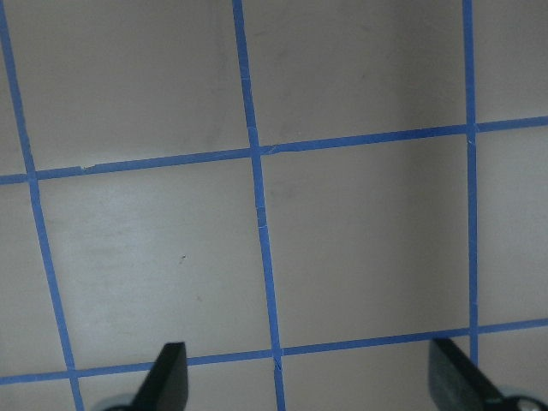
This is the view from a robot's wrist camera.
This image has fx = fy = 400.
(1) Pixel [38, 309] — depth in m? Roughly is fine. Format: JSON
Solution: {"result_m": 0.47}
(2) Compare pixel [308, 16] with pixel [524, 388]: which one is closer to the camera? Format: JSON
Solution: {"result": "pixel [308, 16]"}
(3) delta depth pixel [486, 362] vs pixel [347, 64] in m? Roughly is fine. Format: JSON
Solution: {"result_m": 0.06}
